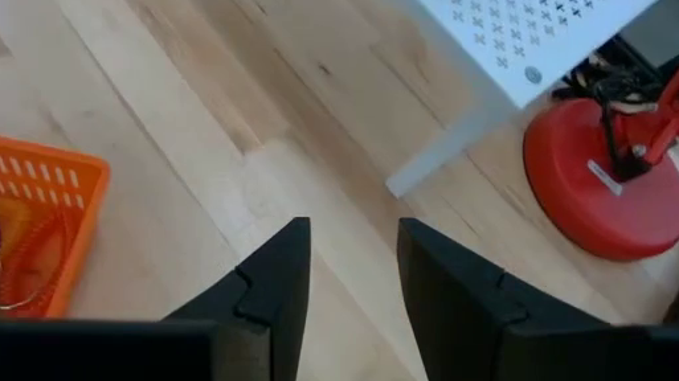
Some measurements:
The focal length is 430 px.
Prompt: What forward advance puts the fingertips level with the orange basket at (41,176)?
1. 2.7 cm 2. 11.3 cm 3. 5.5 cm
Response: 2

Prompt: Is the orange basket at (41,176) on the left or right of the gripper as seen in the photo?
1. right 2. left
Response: 2

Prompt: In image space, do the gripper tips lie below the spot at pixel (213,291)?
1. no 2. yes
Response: 1

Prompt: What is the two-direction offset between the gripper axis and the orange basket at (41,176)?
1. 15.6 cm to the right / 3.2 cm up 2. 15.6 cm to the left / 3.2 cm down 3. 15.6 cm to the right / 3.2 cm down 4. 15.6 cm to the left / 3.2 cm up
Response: 2

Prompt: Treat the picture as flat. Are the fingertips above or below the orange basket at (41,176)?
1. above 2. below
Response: 2

